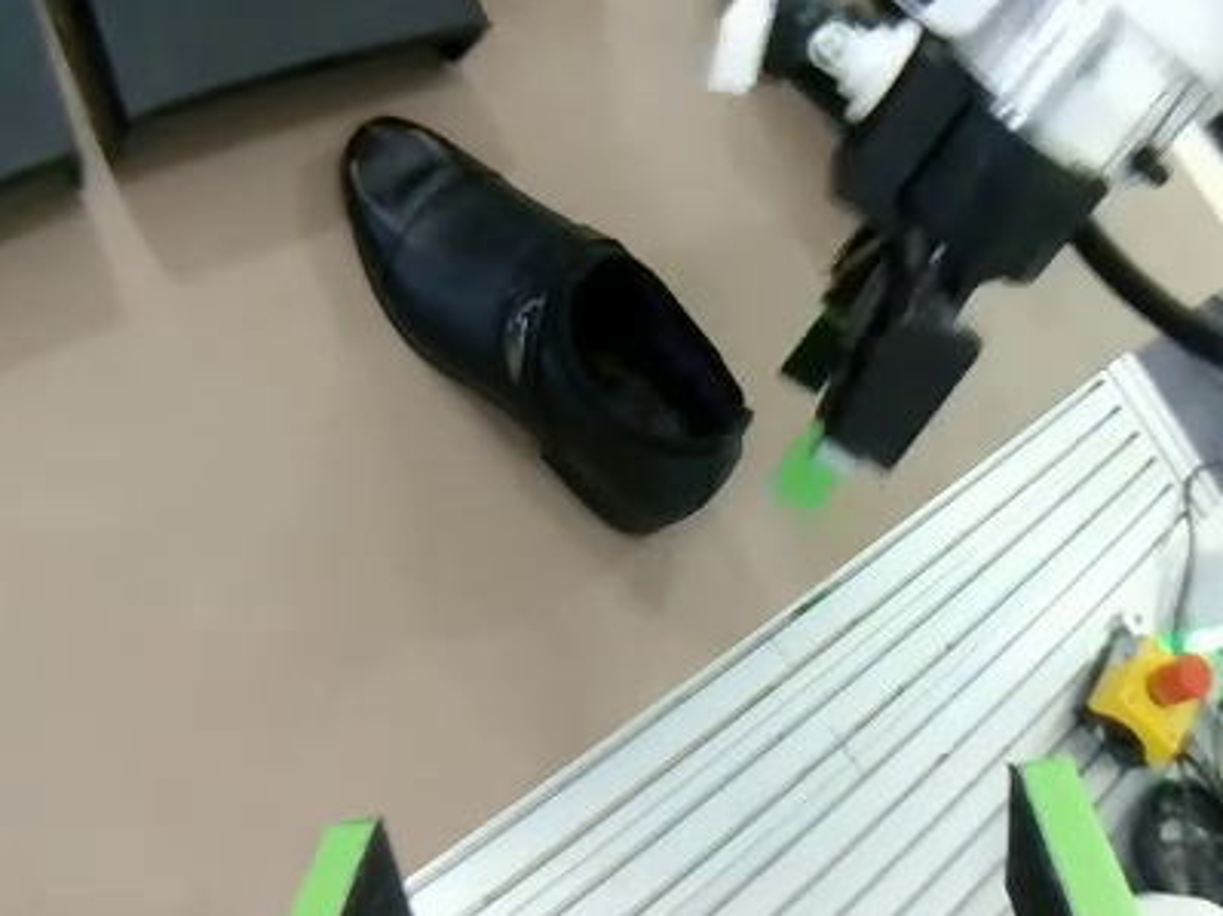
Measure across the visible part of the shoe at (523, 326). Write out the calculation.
True span ≈ 10.1 cm
Edges: (469, 387), (604, 236)
Span in pixels = √((604 − 469)² + (387 − 236)²) = 203 px
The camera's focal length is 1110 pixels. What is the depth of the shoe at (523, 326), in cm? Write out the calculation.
Distance from the camera = focal length × true span ÷ span in pixels = 1110 × 10.1 ÷ 203 = 55.2 cm
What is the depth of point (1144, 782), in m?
0.86
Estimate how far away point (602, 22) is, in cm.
70.2
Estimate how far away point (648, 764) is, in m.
0.69
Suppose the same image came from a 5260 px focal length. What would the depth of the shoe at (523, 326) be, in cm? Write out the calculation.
Distance from the camera = focal length × true span ÷ span in pixels = 5260 × 10.1 ÷ 203 = 261.7 cm
